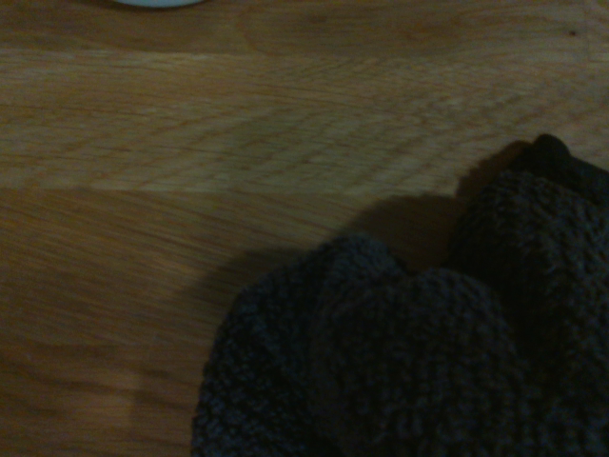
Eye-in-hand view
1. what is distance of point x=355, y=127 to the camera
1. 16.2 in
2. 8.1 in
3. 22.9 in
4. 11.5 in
2.
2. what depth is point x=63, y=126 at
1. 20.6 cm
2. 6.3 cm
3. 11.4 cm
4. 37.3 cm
1.
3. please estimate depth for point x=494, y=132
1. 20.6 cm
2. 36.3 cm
1.
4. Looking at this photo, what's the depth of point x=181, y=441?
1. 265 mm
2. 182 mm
2.
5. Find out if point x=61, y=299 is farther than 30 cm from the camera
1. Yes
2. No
2.
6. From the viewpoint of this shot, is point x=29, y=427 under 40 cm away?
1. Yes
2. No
1.
